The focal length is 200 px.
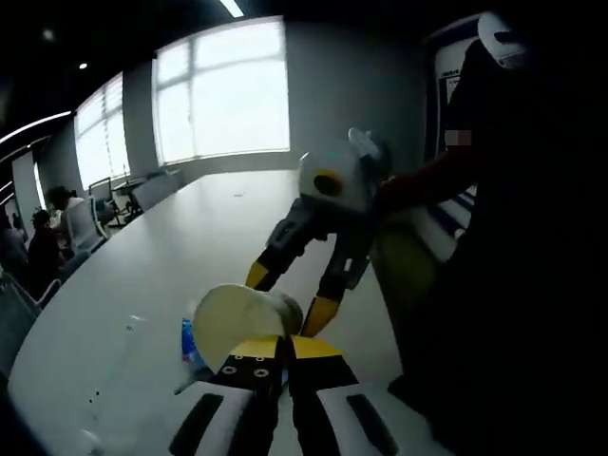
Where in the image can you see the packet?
[190, 337]

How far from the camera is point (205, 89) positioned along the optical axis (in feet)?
5.63

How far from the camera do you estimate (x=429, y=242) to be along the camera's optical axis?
1666 millimetres

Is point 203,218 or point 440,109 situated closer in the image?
point 203,218

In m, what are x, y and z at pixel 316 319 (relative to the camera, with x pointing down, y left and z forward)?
(0.072, -0.018, 0.173)

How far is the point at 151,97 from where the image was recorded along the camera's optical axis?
5.324 feet

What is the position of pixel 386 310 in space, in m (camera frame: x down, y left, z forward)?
(0.164, -0.210, 0.420)

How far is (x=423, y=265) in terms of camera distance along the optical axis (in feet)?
5.45

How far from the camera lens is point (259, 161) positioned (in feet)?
6.99

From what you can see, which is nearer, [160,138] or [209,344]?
[209,344]

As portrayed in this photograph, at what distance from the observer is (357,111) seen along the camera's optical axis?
62.24 inches

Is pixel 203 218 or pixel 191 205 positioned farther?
pixel 191 205

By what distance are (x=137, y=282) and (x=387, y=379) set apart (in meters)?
0.76

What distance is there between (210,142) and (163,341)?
2376 millimetres

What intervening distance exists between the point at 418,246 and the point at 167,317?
219.1cm

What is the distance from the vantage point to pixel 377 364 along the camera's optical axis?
12.23 inches

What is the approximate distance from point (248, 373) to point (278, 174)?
1554 mm

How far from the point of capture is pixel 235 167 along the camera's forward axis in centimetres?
220.0

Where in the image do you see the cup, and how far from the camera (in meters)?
(242, 318), 0.114 meters
